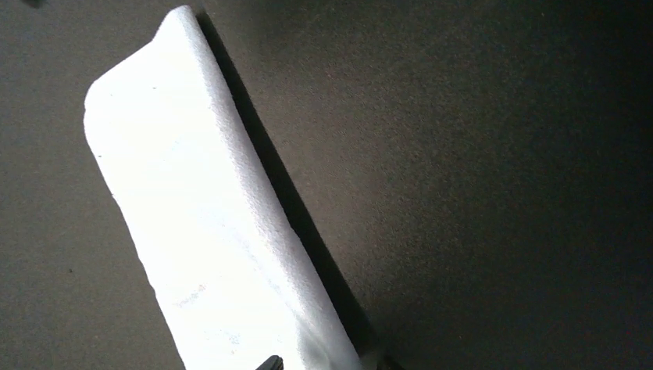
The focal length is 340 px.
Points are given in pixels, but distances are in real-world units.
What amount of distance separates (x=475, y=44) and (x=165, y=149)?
0.112 m

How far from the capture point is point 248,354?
122mm

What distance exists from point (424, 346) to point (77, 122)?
0.161 metres

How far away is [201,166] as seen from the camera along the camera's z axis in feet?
0.393

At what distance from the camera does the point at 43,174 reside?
146mm

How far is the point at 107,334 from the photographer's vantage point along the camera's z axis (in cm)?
14.0

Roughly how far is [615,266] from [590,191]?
0.073ft

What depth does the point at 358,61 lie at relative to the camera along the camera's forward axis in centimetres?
11.2

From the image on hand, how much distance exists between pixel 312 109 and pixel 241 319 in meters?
0.079

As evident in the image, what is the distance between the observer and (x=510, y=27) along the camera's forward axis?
0.101 metres

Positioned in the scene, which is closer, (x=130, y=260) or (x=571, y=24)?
(x=571, y=24)

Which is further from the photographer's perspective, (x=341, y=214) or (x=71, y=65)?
(x=71, y=65)

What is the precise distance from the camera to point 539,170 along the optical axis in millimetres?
100

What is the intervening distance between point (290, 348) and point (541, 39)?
0.126 metres

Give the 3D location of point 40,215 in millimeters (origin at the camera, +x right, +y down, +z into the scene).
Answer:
(-126, 13, 147)

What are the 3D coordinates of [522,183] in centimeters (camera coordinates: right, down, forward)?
(5.9, 0.0, 10.1)

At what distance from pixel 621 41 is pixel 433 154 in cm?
5.9

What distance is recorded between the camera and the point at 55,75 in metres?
0.143

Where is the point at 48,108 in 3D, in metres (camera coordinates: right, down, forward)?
(-0.120, -0.033, 0.144)

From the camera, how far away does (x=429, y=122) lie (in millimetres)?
107

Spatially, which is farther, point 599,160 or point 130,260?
point 130,260
